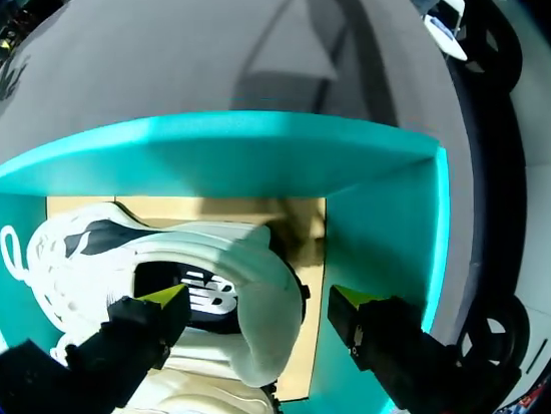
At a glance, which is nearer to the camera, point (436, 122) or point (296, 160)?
point (296, 160)

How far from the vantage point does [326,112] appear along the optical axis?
201mm

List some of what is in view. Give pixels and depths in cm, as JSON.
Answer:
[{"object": "box wall", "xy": [387, 233], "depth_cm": 10.1}]

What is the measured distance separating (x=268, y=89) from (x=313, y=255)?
0.17 meters

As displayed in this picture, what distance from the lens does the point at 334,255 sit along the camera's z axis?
17.5 cm

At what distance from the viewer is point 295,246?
192mm

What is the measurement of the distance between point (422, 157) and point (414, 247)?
3.8cm

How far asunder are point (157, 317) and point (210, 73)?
0.23 meters

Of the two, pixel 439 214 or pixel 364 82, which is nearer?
pixel 439 214

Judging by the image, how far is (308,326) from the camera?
0.20 metres

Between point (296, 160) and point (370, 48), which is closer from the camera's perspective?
point (296, 160)

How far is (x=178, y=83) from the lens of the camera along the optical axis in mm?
184

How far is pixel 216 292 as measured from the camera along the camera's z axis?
0.459 ft

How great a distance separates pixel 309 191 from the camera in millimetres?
159

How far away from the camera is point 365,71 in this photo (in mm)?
207

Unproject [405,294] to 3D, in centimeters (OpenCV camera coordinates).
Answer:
(6.1, 4.0, 8.0)

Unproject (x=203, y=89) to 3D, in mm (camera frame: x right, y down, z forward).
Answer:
(-73, -122, 187)

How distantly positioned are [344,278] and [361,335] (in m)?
0.09
